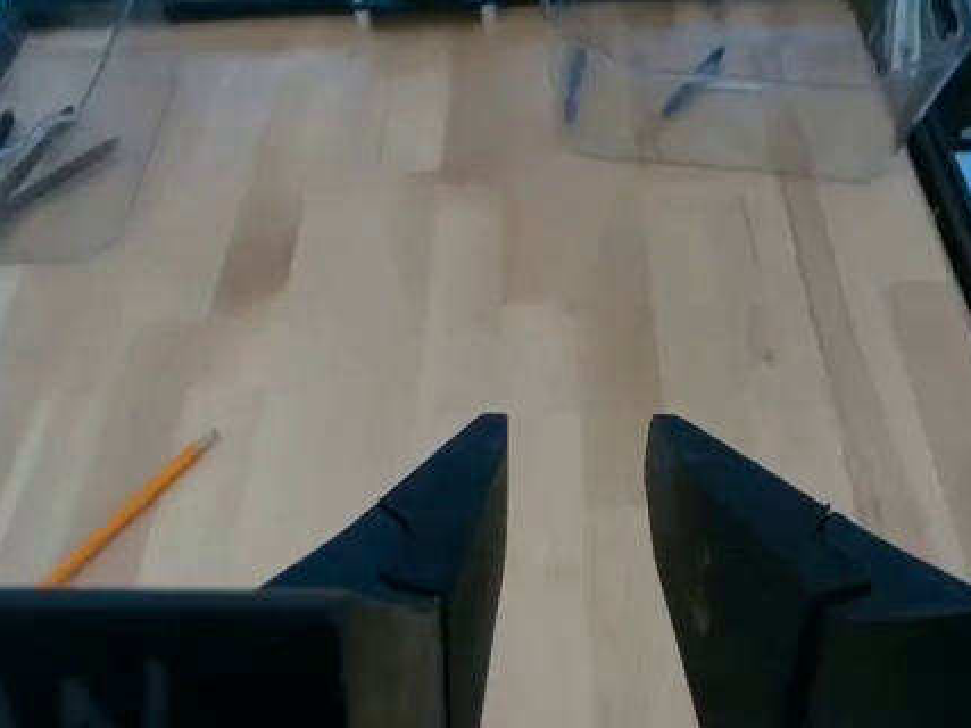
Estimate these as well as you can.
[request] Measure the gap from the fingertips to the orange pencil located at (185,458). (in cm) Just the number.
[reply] 37.6
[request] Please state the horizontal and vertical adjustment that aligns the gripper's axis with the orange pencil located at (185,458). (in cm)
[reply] left 20.1 and down 16.1
